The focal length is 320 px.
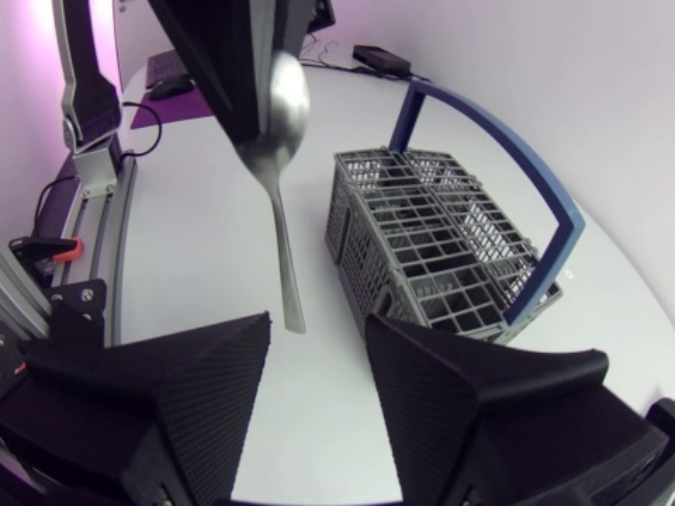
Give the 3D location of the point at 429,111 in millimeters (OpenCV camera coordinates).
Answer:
(254, -379, 783)

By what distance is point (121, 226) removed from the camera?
1.105ft

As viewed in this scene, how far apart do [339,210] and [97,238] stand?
0.285 metres

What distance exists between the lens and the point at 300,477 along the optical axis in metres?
0.215

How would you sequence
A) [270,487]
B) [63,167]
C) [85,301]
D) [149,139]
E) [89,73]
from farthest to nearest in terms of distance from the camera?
[63,167]
[149,139]
[89,73]
[85,301]
[270,487]

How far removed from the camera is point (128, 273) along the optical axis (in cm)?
31.9

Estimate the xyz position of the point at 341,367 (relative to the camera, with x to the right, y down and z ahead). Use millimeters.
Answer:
(4, 109, 290)

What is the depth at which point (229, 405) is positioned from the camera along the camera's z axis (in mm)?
73

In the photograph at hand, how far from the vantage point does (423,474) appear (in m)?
0.056

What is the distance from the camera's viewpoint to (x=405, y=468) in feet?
0.221

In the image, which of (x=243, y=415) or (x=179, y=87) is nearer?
(x=243, y=415)

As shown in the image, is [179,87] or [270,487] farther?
[179,87]

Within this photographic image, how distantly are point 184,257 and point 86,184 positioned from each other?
7.76 inches

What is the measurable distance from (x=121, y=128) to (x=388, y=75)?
0.845 m

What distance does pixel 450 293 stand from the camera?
8.32 inches

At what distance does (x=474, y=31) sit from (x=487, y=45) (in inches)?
2.73

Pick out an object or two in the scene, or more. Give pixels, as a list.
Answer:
- spoon (279, 211)

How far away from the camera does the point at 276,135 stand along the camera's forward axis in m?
0.086
